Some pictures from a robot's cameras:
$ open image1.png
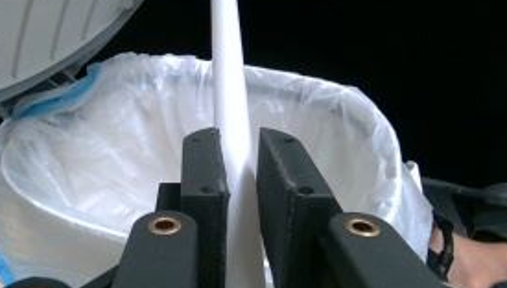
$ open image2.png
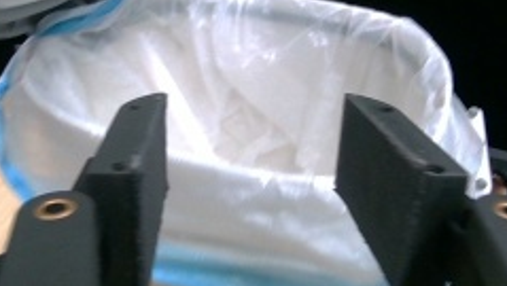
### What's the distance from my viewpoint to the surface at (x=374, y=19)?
29.4 centimeters

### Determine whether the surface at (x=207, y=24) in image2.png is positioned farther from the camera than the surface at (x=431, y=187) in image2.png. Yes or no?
Yes

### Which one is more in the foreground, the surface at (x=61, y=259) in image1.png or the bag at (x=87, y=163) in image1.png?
The surface at (x=61, y=259) in image1.png

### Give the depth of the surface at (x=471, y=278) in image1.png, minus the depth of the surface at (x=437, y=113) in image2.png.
14.4 centimeters

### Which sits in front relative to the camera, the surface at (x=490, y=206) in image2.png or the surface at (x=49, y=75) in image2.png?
The surface at (x=490, y=206) in image2.png

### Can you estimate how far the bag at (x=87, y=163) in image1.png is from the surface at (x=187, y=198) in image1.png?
19.1 centimeters

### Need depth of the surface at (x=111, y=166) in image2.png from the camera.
7.3 centimeters

